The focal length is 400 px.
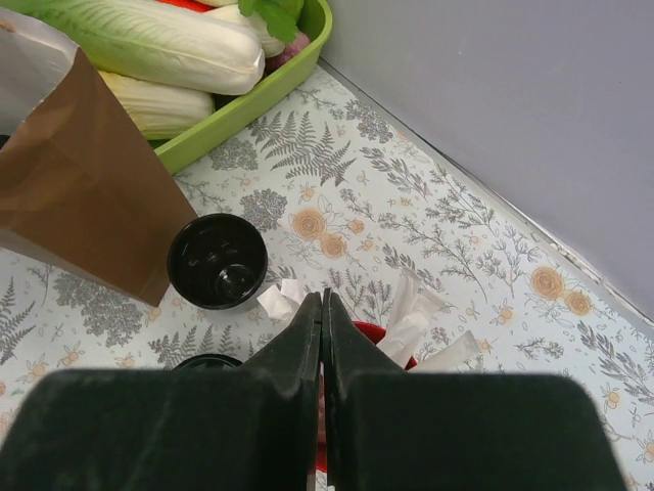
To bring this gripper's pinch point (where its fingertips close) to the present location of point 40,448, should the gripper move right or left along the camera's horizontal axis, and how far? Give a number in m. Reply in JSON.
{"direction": "left", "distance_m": 0.020}

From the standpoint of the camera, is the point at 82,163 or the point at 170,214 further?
the point at 170,214

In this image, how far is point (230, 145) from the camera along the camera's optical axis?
0.524m

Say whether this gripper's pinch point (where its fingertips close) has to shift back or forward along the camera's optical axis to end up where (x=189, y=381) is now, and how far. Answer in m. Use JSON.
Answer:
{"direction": "back", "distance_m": 0.116}

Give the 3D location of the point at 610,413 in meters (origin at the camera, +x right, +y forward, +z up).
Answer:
(0.303, 0.425, -0.175)

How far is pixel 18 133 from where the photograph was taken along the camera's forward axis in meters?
0.209

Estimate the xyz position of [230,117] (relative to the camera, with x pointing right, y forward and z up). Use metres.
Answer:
(-0.113, 0.468, 0.155)

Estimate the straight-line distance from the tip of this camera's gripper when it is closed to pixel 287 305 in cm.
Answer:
11.2

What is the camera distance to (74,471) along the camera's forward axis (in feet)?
0.096

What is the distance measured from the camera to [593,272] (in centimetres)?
47.9

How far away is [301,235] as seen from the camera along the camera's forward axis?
1.588ft

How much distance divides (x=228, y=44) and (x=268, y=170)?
15.6 centimetres

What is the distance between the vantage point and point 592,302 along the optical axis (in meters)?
0.466

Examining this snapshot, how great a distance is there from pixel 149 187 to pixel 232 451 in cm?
34.7

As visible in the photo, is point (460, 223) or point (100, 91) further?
point (460, 223)

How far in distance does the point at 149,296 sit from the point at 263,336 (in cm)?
12.7

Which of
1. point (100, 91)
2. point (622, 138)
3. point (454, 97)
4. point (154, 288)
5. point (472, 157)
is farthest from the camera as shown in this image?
point (472, 157)

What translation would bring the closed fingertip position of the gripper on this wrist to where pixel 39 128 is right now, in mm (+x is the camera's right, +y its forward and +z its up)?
(-156, 68, 86)

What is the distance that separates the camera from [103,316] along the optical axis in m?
0.445

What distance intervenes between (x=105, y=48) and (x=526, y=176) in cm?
48.0

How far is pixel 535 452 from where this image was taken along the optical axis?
3.0cm

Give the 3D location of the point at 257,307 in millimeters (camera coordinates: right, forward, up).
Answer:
(-79, 454, -65)

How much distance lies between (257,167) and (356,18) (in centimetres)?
22.1

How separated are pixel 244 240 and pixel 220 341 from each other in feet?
0.401

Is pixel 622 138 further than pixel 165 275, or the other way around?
pixel 165 275

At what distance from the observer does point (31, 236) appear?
0.248 meters

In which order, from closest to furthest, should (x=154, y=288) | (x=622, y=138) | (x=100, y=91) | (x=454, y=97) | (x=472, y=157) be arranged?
(x=100, y=91), (x=622, y=138), (x=154, y=288), (x=454, y=97), (x=472, y=157)
